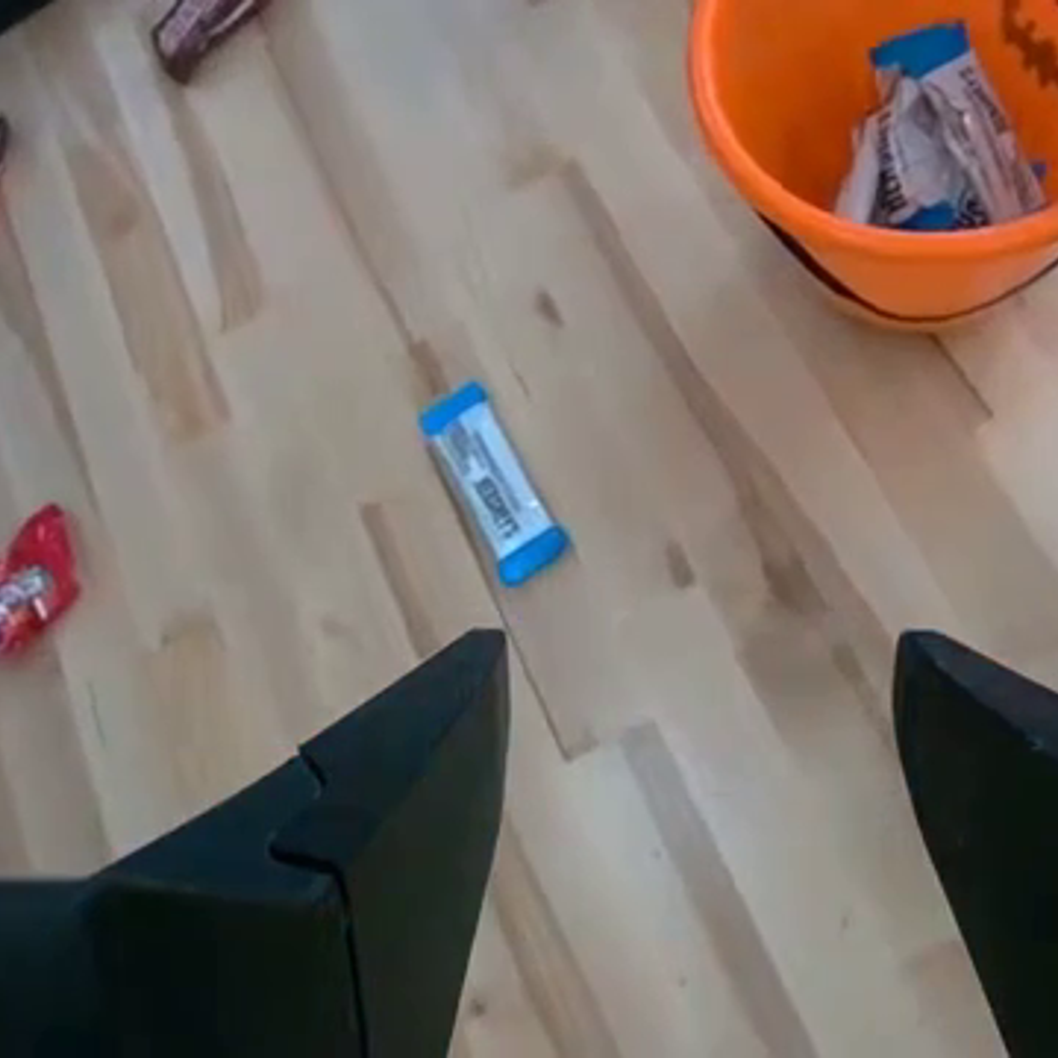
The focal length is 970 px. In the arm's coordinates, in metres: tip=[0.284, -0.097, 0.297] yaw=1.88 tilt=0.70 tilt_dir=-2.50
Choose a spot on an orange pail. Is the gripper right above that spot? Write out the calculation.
Orange pail: pixel (971, 154)
Where the gripper would land: (856, 777)
Offset right in the image ≈ 0.063 m
Offset up in the image ≈ 0.242 m
Image right, in the arm's axes = (cos(yaw), sin(yaw)) = (cos(1.88), sin(1.88)) = (-0.304, 0.953)
Image up, in the arm's axes = (-sin(yaw), cos(yaw)) = (-0.953, -0.304)
Move = offset right · image right + offset up · image up = 0.063 · (-0.304, 0.953) + 0.242 · (-0.953, -0.304) = (-0.250, -0.014) m
Goal = tip + move = (0.284, -0.097) + (-0.250, -0.014) = (0.034, -0.111) m
Length of the move = √((-0.250)² + (-0.014)²) = 0.250 m
Lined up (within 0.02 m)? 0.250 ≥ 0.02, so no
